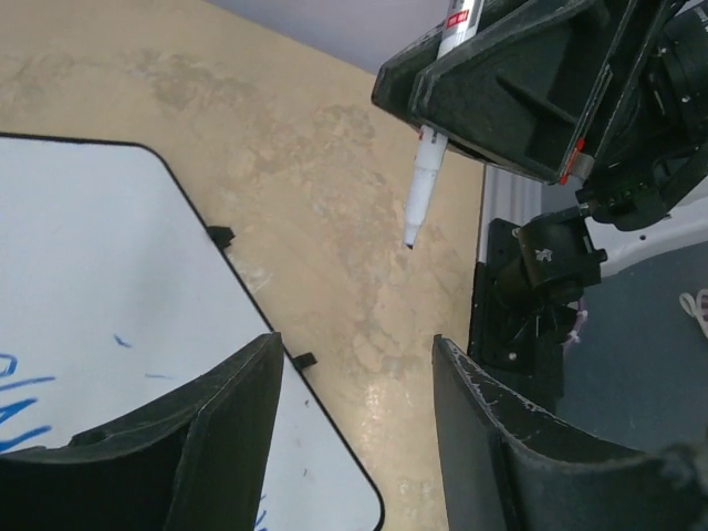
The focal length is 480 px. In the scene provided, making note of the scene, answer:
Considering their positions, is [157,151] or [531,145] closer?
[531,145]

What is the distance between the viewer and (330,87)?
634mm

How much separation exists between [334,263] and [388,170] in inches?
6.17

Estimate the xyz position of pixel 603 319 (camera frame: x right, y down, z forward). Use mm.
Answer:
(329, 71, 605)

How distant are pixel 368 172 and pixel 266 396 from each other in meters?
0.498

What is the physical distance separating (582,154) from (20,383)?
314 mm

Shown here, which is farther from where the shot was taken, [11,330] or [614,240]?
[614,240]

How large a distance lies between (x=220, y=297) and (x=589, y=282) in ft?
1.134

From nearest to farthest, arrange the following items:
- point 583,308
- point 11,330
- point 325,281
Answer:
point 11,330 → point 325,281 → point 583,308

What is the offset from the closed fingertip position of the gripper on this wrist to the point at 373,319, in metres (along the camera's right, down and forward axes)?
(0.021, 0.032, 0.366)

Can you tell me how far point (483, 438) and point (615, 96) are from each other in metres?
0.167

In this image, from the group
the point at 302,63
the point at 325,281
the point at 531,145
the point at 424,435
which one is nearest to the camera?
the point at 531,145

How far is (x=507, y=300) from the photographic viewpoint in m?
0.543

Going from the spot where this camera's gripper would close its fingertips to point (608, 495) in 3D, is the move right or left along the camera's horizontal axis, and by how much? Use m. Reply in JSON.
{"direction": "right", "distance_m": 0.021}

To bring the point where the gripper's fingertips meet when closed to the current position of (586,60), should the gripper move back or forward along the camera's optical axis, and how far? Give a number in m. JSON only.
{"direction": "forward", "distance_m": 0.026}

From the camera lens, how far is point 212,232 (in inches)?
18.36

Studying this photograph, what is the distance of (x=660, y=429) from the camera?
0.558m

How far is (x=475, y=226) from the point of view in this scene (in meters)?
0.615

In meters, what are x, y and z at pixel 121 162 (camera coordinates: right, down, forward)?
(-0.206, -0.092, 0.433)

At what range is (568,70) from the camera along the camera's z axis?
0.175m

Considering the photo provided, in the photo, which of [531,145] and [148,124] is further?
[148,124]

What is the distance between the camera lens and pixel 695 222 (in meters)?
0.402

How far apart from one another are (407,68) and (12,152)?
340mm

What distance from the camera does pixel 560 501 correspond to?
47 mm

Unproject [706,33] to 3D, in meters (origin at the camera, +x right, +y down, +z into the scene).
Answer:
(0.166, -0.109, 0.213)

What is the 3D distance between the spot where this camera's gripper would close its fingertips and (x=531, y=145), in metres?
0.103

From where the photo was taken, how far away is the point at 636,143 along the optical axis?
259mm
